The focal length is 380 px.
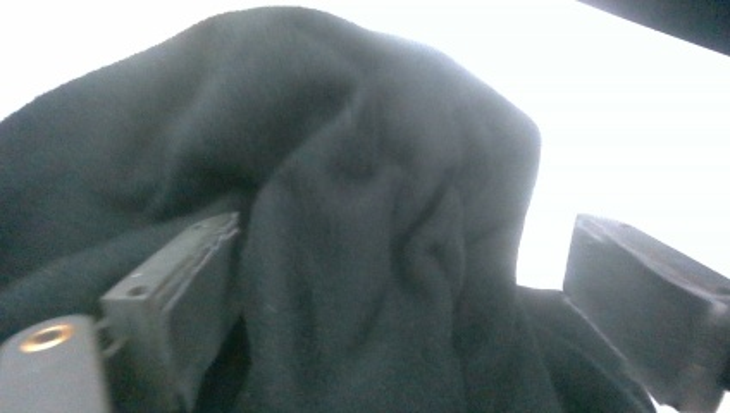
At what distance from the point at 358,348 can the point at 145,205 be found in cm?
6.3

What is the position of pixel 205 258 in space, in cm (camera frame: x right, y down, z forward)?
(-3.0, 1.0, 6.9)

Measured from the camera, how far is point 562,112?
0.765 feet

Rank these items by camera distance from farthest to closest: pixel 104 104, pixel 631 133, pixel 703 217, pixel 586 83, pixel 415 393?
1. pixel 586 83
2. pixel 631 133
3. pixel 703 217
4. pixel 104 104
5. pixel 415 393

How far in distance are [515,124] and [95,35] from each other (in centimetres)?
25.2

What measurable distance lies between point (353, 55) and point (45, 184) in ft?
0.264

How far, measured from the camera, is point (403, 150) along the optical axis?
3.58 inches

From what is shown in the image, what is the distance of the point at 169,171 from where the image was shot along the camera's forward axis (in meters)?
0.087

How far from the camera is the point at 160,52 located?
9.0 cm

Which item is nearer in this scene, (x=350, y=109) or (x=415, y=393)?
(x=415, y=393)

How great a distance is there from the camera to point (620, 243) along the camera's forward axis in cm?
7.3

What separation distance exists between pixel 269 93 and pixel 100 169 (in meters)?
0.047

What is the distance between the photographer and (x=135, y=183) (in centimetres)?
9.1

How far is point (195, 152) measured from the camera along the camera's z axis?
84mm

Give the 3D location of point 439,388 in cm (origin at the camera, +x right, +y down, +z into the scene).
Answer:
(1.4, 3.3, 6.7)

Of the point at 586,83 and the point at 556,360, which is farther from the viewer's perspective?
the point at 586,83

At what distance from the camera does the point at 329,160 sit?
8.2 cm
